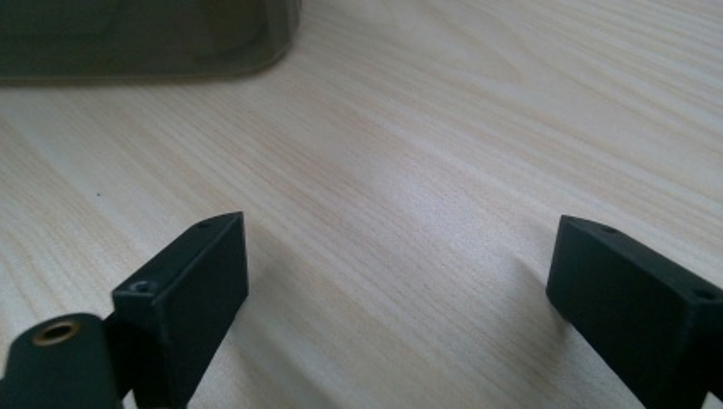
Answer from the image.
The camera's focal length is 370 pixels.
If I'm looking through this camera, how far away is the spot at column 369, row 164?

11.9 cm

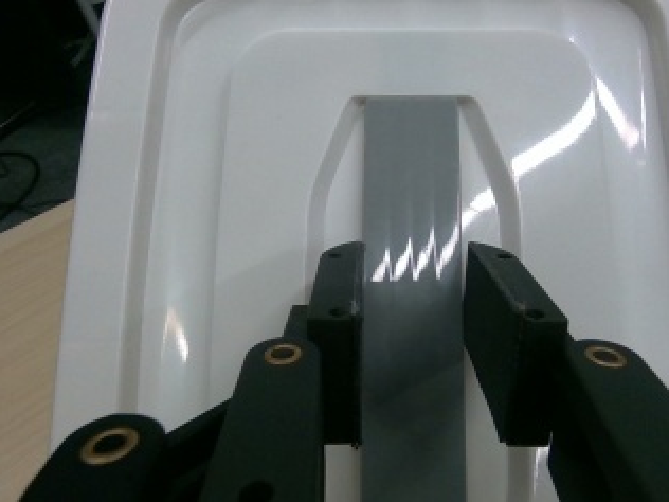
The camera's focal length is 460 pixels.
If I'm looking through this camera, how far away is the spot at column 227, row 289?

13.1 cm

